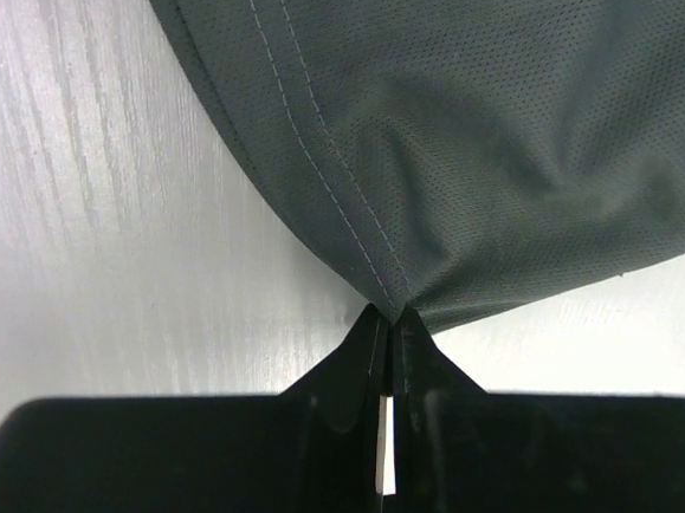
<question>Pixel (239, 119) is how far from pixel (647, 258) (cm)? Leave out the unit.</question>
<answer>12.5</answer>
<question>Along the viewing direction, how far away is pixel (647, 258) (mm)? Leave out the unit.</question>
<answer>148</answer>
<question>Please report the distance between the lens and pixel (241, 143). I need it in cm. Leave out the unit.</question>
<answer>11.9</answer>
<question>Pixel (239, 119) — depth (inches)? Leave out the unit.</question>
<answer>4.6</answer>
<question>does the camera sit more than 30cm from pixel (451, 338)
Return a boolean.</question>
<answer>False</answer>
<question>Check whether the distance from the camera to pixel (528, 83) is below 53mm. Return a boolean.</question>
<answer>False</answer>
